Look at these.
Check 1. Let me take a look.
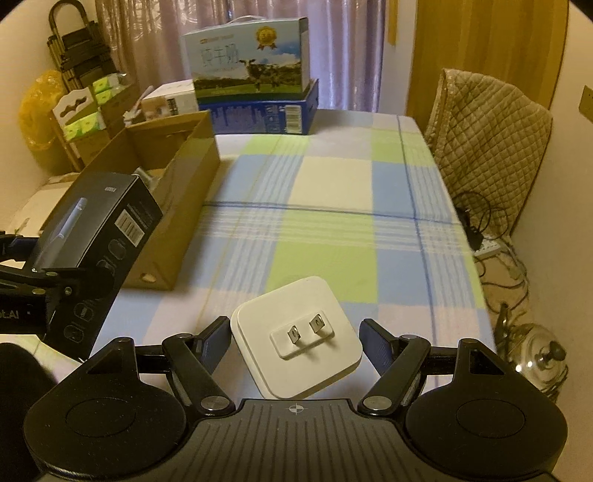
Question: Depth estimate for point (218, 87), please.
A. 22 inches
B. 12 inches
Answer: A. 22 inches

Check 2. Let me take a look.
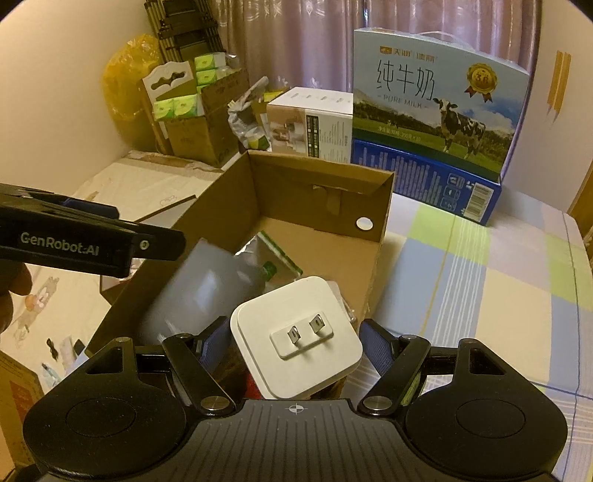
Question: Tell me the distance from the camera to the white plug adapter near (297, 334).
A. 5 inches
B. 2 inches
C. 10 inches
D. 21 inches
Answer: A. 5 inches

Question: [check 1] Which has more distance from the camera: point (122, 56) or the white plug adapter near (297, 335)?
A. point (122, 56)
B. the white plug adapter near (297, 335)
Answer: A. point (122, 56)

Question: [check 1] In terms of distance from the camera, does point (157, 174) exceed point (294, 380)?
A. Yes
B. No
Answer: A. Yes

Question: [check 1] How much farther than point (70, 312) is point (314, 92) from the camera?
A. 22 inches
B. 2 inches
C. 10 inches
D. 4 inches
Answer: A. 22 inches

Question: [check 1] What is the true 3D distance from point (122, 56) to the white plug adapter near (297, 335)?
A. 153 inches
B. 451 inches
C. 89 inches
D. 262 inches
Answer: C. 89 inches

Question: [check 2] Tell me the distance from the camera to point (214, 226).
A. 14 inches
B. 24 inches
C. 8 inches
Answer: A. 14 inches

